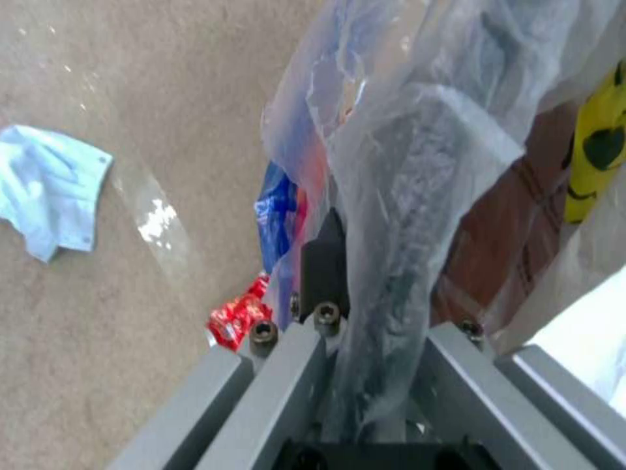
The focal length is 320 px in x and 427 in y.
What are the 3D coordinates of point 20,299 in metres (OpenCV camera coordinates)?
(-0.316, 0.054, 0.340)

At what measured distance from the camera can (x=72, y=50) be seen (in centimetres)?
35.9

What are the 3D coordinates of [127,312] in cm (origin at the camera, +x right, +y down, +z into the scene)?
(-21.2, 6.8, 36.1)

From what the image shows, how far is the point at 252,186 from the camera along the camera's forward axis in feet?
1.30

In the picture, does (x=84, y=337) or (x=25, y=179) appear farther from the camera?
(x=84, y=337)

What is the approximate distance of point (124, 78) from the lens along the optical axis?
36.9 centimetres

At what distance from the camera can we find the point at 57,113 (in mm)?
353

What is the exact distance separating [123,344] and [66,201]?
5.22 inches

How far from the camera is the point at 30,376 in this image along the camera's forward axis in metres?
0.34

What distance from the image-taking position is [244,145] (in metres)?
0.40

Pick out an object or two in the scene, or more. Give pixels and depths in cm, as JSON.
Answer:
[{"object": "red wrapper", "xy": [238, 316], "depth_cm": 36.2}, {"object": "light-blue cloth", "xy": [49, 186], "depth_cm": 32.4}]

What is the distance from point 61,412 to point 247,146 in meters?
0.30

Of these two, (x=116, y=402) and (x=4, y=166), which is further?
(x=116, y=402)

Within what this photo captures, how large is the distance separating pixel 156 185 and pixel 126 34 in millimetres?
137

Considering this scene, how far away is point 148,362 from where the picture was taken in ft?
1.20

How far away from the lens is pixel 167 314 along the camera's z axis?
370mm

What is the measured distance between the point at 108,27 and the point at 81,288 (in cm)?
22.7
